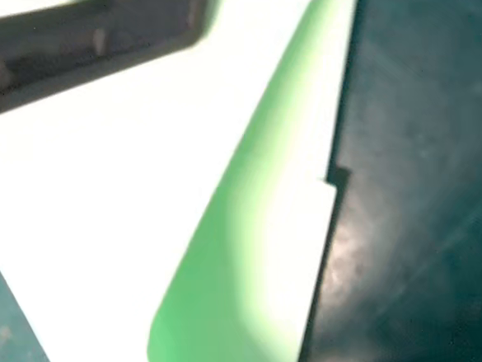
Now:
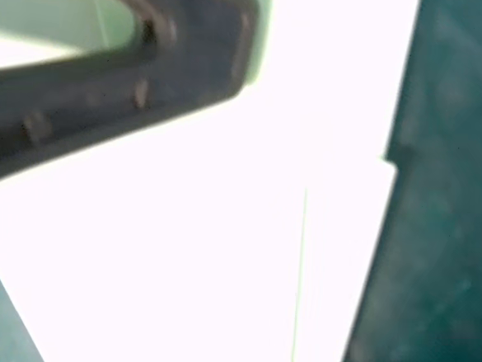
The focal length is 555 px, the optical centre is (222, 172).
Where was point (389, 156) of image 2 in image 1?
[328, 177]
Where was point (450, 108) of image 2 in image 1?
[378, 129]
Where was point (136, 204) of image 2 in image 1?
[115, 217]
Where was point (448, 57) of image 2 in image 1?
[374, 81]
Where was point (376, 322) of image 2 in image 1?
[325, 322]
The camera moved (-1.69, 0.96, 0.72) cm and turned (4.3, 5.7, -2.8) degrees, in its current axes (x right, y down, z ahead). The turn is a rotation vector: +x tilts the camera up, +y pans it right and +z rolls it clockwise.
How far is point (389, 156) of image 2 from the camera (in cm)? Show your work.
Match in image 1: (328, 177)
Lens distortion: small
With the camera's turn undone = (328, 177) rotated by (-4.3, -5.7, 2.8) degrees = (271, 222)
Parallax in x = 271 - 389 = -118 px
Pixels from centre = 271 - 222 = 49 px
Depth = (focal length * move right - pixels from centre * move ahead) / parallax = (555 * (-1.69) - 49 * 0.72) / (-118) = (-937.95 - 35.28) / (-118) = -973.23 / (-118) = 8.2 cm
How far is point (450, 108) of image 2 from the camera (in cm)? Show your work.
Match in image 1: (378, 129)
Lens distortion: small
With the camera's turn undone = (378, 129) rotated by (-4.3, -5.7, 2.8) degrees = (320, 177)
Parallax in x = 320 - 450 = -130 px
Pixels from centre = 320 - 222 = 98 px
Depth = (focal length * move right - pixels from centre * move ahead) / parallax = (555 * (-1.69) - 98 * 0.72) / (-130) = (-937.95 - 70.56) / (-130) = -1008.51 / (-130) = 7.8 cm
